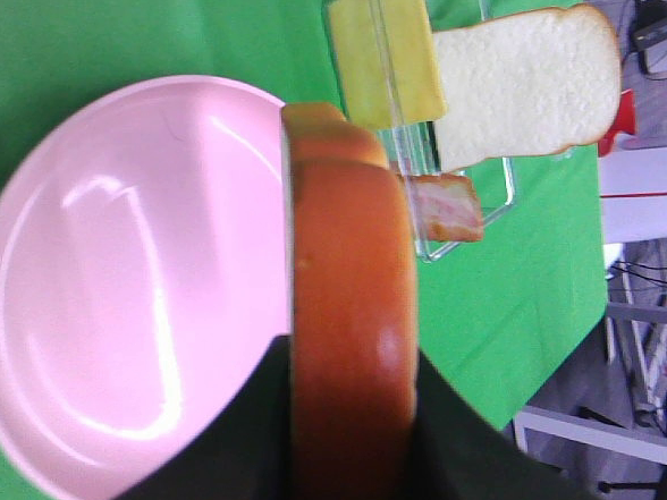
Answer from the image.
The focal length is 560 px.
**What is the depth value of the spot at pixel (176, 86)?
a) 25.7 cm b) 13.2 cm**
a

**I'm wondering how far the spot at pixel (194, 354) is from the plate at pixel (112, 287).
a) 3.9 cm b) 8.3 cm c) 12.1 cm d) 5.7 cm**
d

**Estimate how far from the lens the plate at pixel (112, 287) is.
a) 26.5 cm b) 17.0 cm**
a

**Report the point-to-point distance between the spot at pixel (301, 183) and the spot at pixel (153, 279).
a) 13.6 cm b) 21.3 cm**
b

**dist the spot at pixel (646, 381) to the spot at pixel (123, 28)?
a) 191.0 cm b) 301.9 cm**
b

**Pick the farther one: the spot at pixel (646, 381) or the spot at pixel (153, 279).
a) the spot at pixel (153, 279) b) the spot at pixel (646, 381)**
b

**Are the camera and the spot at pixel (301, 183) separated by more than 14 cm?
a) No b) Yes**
a

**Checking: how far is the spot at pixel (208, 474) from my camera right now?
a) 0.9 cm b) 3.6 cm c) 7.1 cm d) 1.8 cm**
c

